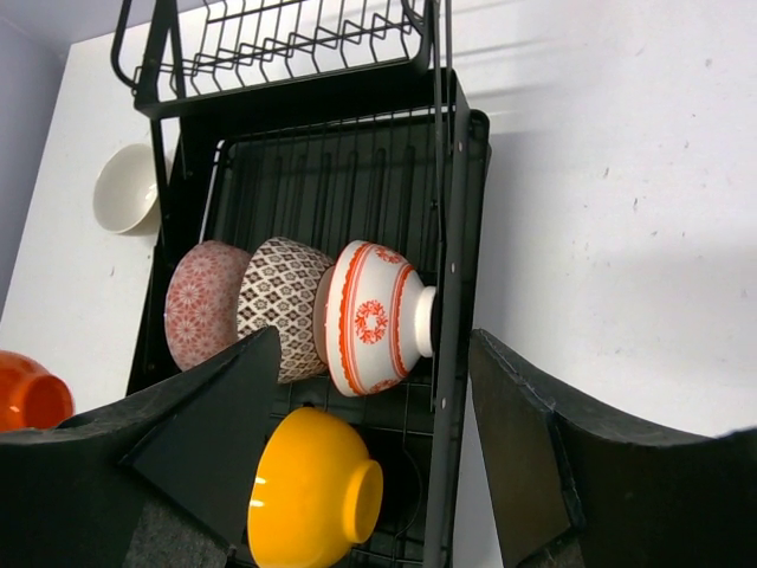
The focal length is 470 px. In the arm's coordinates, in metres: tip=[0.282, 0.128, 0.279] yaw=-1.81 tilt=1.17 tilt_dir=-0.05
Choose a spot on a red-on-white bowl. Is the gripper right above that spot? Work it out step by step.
Red-on-white bowl: pixel (380, 307)
Spot straight below the gripper: (513, 377)
Offset right in the picture ≈ -0.057 m
Offset up in the picture ≈ 0.039 m
Picture right, in the arm's axes = (cos(yaw), sin(yaw)) = (cos(-1.81), sin(-1.81)) = (-0.237, -0.972)
Picture up, in the arm's axes = (-sin(yaw), cos(yaw)) = (0.972, -0.237)
Move = offset right × picture right + offset up × picture up = -0.057 × (-0.237, -0.972) + 0.039 × (0.972, -0.237) = (0.051, 0.046) m
Goal = tip + move = (0.282, 0.128) + (0.051, 0.046) = (0.333, 0.174) m
Distance to move = √(0.051² + 0.046²) = 0.069 m
Lined up (within 0.02 m)? 0.069 ≥ 0.02, so no
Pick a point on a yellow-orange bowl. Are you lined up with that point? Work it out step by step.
Yellow-orange bowl: pixel (319, 482)
Spot straight below the gripper: (513, 377)
Offset right in the picture ≈ -0.102 m
Offset up in the picture ≈ -0.069 m
Picture right, in the arm's axes = (cos(yaw), sin(yaw)) = (cos(-1.81), sin(-1.81)) = (-0.237, -0.972)
Picture up, in the arm's axes = (-sin(yaw), cos(yaw)) = (0.972, -0.237)
Move = offset right × picture right + offset up × picture up = -0.102 × (-0.237, -0.972) + (-0.069) × (0.972, -0.237) = (-0.043, 0.115) m
Goal = tip + move = (0.282, 0.128) + (-0.043, 0.115) = (0.239, 0.243) m
Distance to move = √((-0.043)² + 0.115²) = 0.123 m
Lined up (within 0.02 m)? 0.123 ≥ 0.02, so no
